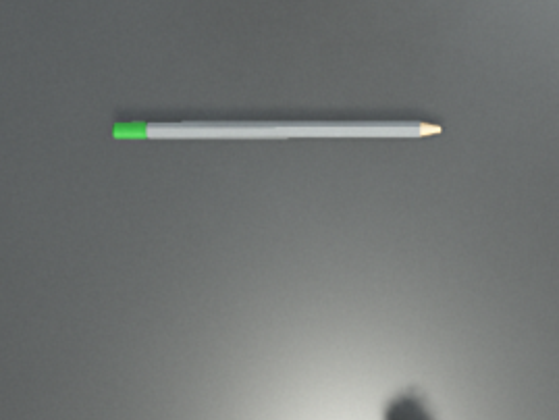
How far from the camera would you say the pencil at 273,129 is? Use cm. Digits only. 34.4
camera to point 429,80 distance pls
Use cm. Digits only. 34.1
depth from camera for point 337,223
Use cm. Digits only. 36.4
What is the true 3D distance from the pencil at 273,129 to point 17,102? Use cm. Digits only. 11.2
